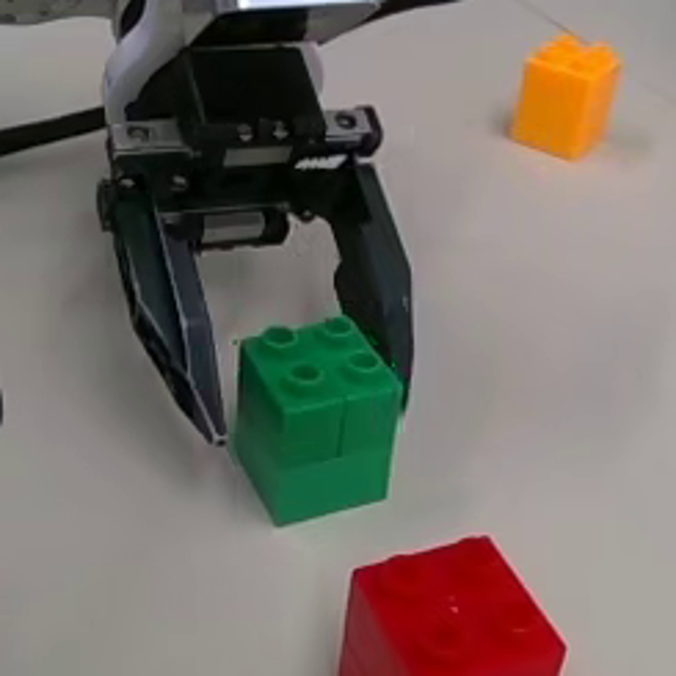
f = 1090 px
If a pointer landed on the red cube at column 451, row 660 when it was meant for the orange-yellow cube at column 567, row 81, which direction would correct it, left or right? Answer: Right.
If the image were rotated by 180 degrees, would the red cube at column 451, row 660 lie to the right or left of the orange-yellow cube at column 567, row 81? Answer: Right.
After rotating the image 180 degrees, would the orange-yellow cube at column 567, row 81 be shown higher than the red cube at column 451, row 660? Answer: No.
In a re-render with exponential distance fog, which would show weaker contrast, the orange-yellow cube at column 567, row 81 or the red cube at column 451, row 660? Answer: The orange-yellow cube.
Which of the red cube at column 451, row 660 or the orange-yellow cube at column 567, row 81 would a wiper moving downward from the image's top border reach sooner? Answer: The orange-yellow cube.
